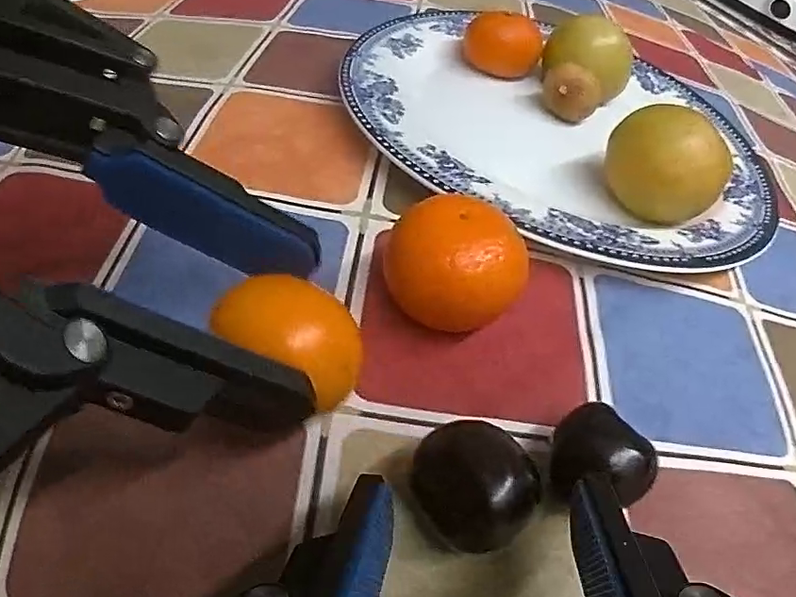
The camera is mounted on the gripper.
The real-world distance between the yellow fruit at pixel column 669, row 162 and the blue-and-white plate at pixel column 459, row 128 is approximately 8.9 cm.
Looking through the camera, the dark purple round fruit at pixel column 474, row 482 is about 11.9 cm away.
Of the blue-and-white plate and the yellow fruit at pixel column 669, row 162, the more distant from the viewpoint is the blue-and-white plate.
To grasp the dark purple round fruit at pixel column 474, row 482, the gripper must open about 2.6 cm.
